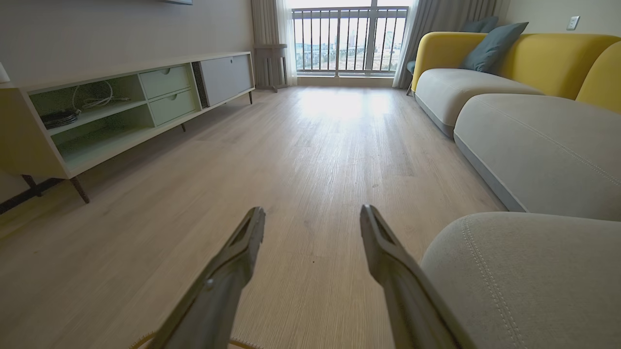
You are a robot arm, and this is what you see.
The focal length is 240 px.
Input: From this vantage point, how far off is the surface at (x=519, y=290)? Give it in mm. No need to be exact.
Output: About 282mm
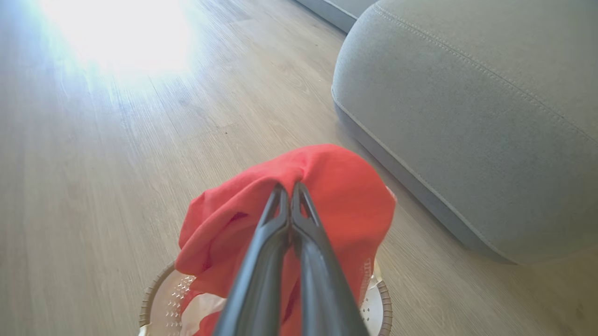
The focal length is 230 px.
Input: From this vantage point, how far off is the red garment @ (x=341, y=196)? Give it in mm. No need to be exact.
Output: About 123mm
